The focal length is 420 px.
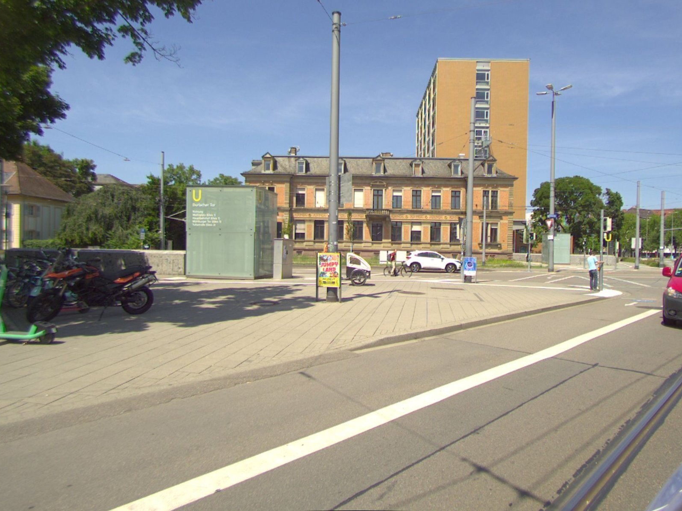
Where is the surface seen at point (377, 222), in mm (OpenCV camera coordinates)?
(4881, -4318, 56456)

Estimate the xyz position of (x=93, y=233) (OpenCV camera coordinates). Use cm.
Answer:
(-2927, -254, 5135)

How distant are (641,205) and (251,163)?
165ft

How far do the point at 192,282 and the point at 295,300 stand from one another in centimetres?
738

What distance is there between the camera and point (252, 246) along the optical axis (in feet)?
62.9

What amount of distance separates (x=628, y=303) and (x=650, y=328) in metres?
5.07

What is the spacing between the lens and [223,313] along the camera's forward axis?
9.00 metres

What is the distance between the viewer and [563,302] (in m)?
12.0

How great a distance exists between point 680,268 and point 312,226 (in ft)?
160

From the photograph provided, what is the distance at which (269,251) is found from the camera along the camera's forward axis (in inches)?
826

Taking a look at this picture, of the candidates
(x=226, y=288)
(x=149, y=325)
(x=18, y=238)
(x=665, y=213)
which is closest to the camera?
(x=149, y=325)

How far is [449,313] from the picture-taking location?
372 inches

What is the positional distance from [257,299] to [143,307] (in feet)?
9.94

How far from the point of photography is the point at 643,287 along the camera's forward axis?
1921 cm

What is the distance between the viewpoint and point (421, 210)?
183 ft

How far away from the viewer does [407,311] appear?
9378mm

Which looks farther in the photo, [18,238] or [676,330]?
[18,238]

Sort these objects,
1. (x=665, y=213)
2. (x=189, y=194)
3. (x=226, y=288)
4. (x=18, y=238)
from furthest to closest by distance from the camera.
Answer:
(x=665, y=213) → (x=18, y=238) → (x=189, y=194) → (x=226, y=288)

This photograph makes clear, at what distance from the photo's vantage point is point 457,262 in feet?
100

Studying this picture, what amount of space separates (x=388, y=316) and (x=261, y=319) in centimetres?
260

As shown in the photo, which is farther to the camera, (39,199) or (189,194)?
(39,199)

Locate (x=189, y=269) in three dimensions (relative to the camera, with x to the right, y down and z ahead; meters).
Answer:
(-7.01, 0.60, 19.82)

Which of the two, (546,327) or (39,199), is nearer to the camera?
(546,327)
